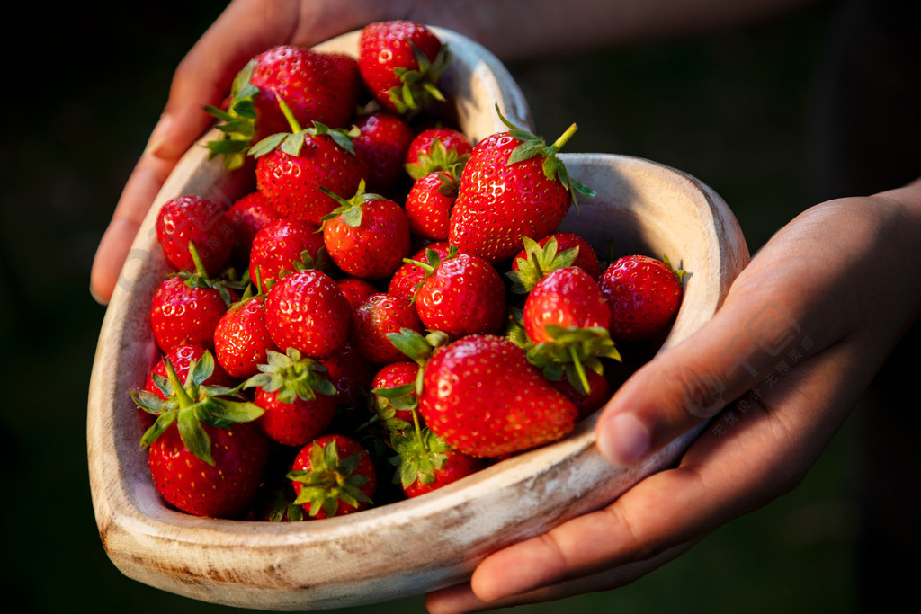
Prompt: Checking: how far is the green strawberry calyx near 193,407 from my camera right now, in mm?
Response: Around 274 millimetres

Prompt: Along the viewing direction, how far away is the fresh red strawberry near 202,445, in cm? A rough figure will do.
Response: Around 27 centimetres

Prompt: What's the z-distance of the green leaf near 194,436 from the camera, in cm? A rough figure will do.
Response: Around 27 centimetres

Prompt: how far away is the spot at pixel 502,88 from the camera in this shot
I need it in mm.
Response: Around 347 millimetres

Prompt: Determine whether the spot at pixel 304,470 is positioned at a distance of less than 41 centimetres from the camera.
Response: Yes

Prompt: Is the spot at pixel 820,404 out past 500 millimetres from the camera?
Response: No

